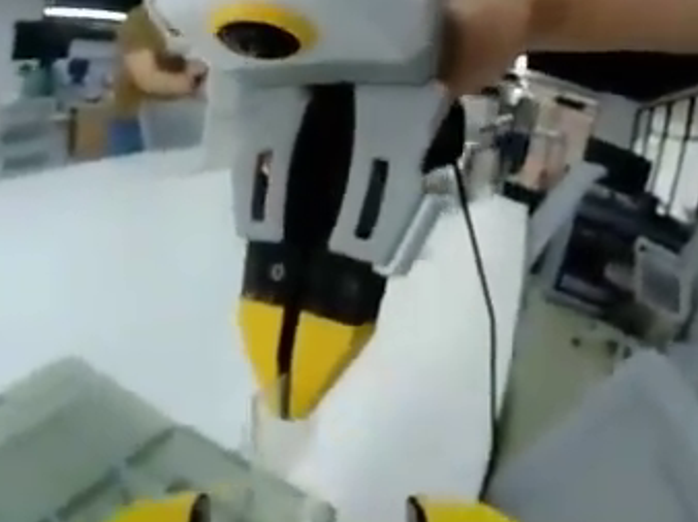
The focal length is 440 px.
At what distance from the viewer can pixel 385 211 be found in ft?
0.457

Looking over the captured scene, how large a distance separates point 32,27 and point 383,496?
4.110 meters

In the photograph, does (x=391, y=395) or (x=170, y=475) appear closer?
(x=170, y=475)

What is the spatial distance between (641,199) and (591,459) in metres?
3.382

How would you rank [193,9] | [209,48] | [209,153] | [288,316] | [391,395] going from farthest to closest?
[209,153] → [391,395] → [288,316] → [209,48] → [193,9]

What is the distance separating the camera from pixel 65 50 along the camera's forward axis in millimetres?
2913

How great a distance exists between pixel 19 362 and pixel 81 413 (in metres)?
0.124

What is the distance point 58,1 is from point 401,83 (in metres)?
5.051

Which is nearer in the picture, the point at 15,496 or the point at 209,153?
the point at 15,496

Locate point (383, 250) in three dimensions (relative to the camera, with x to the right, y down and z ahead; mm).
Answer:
(11, -3, 139)

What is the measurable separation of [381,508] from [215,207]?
700 millimetres

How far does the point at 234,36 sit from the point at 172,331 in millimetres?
369

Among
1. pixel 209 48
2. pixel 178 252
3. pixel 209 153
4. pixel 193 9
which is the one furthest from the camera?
pixel 209 153

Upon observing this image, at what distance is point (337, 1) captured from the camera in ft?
0.295

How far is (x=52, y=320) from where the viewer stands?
1.244 ft

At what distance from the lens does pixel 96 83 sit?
341.5 cm

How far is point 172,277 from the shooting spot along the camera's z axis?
52.3 cm

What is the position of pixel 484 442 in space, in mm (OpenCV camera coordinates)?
(123, 156, 351)

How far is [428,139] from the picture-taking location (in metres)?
0.133

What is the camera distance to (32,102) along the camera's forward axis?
2227mm

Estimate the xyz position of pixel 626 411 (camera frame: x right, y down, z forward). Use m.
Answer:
(0.179, 0.088, 0.225)

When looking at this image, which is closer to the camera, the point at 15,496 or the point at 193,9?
the point at 193,9

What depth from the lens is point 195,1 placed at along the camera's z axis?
0.091m
